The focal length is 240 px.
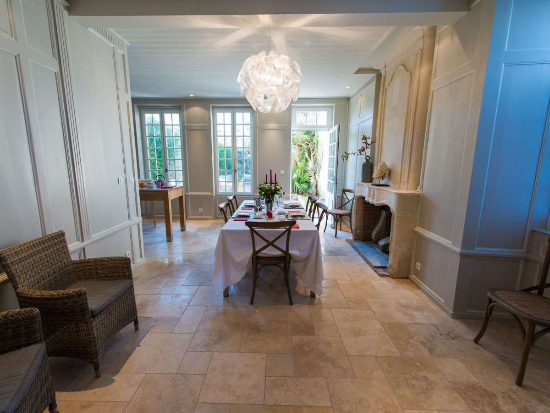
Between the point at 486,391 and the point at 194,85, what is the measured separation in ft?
18.8

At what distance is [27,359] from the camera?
3.95 feet

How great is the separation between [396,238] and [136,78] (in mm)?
5153

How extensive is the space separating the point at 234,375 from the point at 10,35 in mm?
2925

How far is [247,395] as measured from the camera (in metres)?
1.53

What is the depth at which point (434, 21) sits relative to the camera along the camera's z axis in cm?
233

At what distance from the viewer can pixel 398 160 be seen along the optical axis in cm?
339

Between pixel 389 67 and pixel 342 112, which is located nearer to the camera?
pixel 389 67

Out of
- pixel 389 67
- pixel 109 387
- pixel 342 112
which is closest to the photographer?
pixel 109 387

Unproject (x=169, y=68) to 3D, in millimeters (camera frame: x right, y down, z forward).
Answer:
(-1740, -2269, 3927)

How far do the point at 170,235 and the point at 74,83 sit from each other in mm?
2872

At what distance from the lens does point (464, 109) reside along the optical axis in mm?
2236

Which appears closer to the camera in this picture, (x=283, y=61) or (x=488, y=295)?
(x=488, y=295)

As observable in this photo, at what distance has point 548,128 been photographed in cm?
202

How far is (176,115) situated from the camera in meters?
6.01

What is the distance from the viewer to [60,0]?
212 centimetres

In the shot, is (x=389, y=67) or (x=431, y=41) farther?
(x=389, y=67)

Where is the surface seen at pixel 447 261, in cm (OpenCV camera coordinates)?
(173, 56, 246)

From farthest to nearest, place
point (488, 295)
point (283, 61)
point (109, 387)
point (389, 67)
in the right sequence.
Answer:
point (389, 67), point (283, 61), point (488, 295), point (109, 387)

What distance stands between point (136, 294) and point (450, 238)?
3.38 metres

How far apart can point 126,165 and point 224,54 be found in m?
2.08

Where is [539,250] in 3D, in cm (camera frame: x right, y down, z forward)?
(227, 38, 211)

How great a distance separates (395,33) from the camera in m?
2.89
